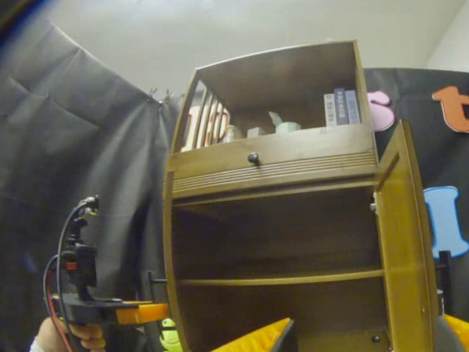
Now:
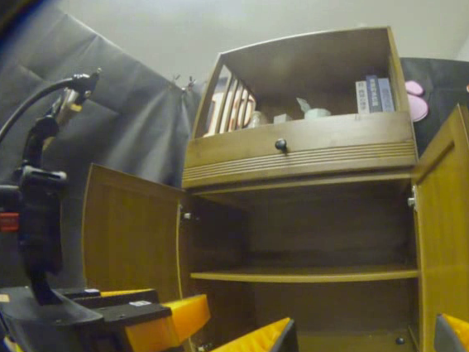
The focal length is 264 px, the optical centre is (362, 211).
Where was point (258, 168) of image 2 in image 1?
[233, 180]
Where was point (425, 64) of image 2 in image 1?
[392, 73]
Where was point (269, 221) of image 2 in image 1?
[245, 230]
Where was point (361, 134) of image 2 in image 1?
[327, 146]
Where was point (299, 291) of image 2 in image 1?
[278, 296]
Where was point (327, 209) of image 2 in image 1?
[300, 216]
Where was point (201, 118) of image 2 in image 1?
[179, 132]
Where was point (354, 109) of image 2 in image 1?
[322, 121]
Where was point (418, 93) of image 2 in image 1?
[385, 102]
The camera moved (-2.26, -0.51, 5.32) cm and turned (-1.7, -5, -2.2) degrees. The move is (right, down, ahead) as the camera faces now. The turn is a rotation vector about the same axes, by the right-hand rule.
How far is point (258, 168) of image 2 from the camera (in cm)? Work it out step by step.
Same point in image 1: (233, 180)
Lens distortion: too large to triangulate
Depth by eye ≈ 56.8 cm
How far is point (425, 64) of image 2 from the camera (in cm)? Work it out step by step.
Same point in image 1: (392, 73)
Lens distortion: too large to triangulate
Depth by eye ≈ 109.0 cm
